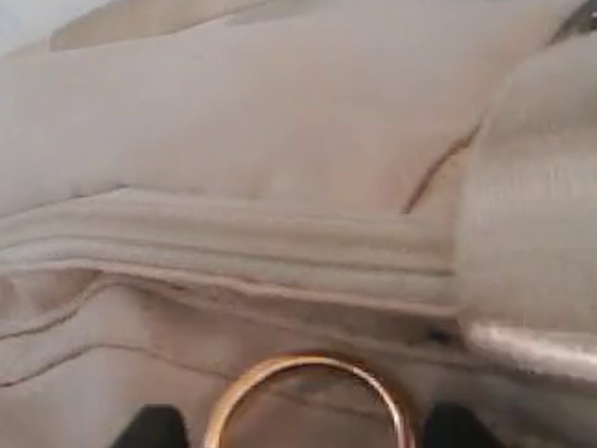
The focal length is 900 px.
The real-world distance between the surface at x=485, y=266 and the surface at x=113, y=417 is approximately six centimetres.
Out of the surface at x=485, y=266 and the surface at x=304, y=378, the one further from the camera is the surface at x=304, y=378.
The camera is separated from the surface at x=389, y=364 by twelve centimetres.
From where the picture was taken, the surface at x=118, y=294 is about fifteen centimetres away.
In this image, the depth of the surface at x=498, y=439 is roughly eleven centimetres.
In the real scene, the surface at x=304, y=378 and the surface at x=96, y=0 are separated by twenty-five centimetres, point to point.
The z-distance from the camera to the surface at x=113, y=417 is fourteen centimetres.
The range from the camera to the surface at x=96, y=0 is thirty-four centimetres.
